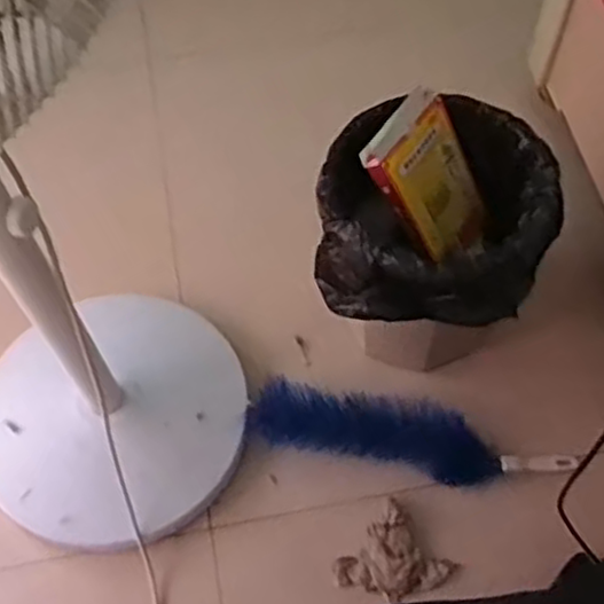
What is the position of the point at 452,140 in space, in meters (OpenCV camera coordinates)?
(0.182, -0.196, 0.958)

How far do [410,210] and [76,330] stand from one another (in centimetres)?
40.0

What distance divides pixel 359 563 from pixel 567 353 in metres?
0.383

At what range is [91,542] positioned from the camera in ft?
3.013

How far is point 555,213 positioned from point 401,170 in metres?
0.179

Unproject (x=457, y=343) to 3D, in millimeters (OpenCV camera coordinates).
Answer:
(212, 56, 1058)

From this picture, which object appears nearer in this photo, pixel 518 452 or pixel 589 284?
pixel 518 452

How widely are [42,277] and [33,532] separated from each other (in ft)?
1.265

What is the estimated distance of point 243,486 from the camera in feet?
3.243

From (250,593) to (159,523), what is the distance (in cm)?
13.9

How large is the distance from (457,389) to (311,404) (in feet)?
0.684

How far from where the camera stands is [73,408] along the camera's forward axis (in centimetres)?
97.0

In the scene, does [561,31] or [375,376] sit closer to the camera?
[375,376]

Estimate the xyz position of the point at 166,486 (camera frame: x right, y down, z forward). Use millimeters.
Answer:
(-164, 224, 941)

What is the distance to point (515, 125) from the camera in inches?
36.40

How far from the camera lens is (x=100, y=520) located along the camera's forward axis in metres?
0.921

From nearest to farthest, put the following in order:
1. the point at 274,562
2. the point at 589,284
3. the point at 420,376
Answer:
the point at 274,562
the point at 420,376
the point at 589,284

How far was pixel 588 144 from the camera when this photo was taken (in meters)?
1.257

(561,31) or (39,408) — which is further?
(561,31)

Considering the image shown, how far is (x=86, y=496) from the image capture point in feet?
3.067

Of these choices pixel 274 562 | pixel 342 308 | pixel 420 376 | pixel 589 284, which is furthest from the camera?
pixel 589 284

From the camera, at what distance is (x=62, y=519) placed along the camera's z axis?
931 mm

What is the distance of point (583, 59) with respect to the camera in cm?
127.2
